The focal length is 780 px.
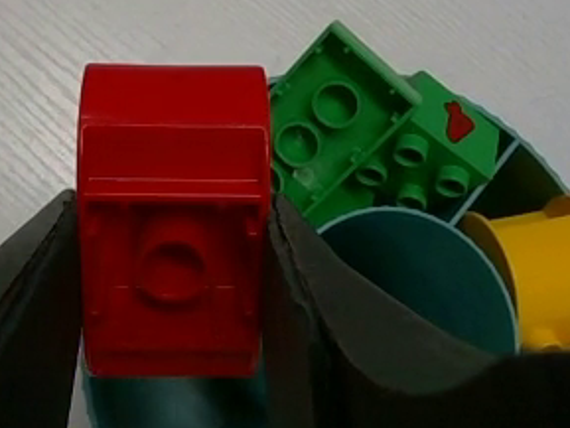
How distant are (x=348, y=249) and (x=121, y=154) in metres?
0.10

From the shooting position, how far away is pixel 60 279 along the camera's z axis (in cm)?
11.4

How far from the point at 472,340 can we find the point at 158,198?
111 mm

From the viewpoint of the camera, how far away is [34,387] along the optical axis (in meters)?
0.10

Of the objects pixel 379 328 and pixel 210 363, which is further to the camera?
pixel 210 363

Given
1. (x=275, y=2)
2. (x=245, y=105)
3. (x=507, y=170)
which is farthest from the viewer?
(x=275, y=2)

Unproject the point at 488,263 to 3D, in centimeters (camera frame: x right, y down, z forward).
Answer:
(4.9, 1.1, 19.4)

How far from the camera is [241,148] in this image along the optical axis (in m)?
0.13

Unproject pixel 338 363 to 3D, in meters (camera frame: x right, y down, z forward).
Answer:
(0.005, 0.014, 0.074)

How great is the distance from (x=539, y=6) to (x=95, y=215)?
0.28m

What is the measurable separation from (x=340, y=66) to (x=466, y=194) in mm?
48

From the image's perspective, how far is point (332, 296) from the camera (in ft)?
0.32

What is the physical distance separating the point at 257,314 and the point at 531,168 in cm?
11.9

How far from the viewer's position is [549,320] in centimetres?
20.5

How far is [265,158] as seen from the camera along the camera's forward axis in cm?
12.7

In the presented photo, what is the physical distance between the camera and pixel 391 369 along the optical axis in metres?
0.07

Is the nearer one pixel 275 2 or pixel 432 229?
pixel 432 229

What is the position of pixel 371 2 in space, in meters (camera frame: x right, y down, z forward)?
(0.037, -0.090, 0.328)

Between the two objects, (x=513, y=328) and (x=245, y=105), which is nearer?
(x=245, y=105)

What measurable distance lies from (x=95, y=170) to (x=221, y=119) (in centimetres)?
2.3

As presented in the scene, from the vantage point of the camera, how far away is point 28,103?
0.29 metres

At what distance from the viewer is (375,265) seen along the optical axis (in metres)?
0.22

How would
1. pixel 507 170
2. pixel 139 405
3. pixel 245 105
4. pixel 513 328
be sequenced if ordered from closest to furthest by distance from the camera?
pixel 245 105, pixel 513 328, pixel 507 170, pixel 139 405
